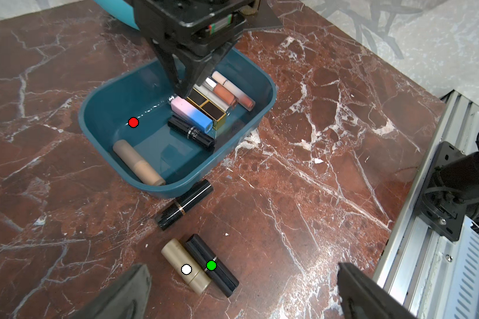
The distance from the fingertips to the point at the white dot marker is 152 mm.
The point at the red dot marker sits 301 mm from the camera.
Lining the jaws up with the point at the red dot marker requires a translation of 167 mm to the left and 4 mm up.
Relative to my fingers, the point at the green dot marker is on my left.
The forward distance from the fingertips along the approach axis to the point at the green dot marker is 89 mm.
